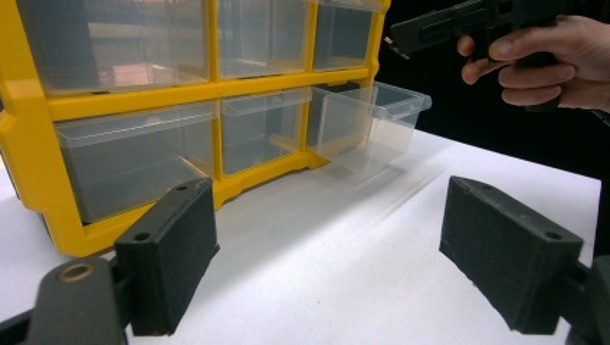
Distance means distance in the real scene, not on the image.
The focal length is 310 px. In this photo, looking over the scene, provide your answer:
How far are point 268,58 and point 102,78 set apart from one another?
14.8cm

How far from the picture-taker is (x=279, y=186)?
0.357m

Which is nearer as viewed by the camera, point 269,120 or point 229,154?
point 229,154

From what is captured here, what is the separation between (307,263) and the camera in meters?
0.252

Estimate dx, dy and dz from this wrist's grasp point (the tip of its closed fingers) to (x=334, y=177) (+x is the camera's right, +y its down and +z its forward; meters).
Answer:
(0.027, -0.002, 0.276)

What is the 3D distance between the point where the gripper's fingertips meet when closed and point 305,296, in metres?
0.137

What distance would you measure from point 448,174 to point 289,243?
0.891 ft

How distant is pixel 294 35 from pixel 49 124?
22.3 cm

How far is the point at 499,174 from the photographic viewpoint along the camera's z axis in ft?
1.478

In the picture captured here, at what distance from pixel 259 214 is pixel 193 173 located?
0.240ft

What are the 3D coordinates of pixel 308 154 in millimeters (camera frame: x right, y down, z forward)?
(4, -22, 384)

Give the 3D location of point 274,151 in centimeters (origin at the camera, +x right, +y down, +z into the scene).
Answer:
(-3.5, -2.4, 35.5)

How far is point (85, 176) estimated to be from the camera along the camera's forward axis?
219 millimetres

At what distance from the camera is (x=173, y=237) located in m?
0.073

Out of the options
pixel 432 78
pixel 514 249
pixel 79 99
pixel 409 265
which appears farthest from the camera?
pixel 432 78

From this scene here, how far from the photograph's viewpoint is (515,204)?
81 mm

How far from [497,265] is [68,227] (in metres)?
0.245

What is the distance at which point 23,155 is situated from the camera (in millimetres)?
178

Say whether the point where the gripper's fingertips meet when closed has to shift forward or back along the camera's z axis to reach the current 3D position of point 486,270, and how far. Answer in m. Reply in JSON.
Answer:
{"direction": "back", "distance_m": 0.031}

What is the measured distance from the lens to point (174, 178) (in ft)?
0.897

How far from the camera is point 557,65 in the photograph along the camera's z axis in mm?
245

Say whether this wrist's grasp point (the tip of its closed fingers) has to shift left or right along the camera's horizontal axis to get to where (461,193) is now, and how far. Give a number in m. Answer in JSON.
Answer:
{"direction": "right", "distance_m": 0.037}

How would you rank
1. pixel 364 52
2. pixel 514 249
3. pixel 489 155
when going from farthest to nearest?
pixel 489 155, pixel 364 52, pixel 514 249

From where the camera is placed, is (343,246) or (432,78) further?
(432,78)

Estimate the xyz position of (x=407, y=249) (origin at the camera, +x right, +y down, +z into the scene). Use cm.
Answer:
(9.3, 6.9, 28.1)

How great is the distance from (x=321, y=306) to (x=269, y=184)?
0.560 feet

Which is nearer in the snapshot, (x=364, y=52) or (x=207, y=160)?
(x=207, y=160)
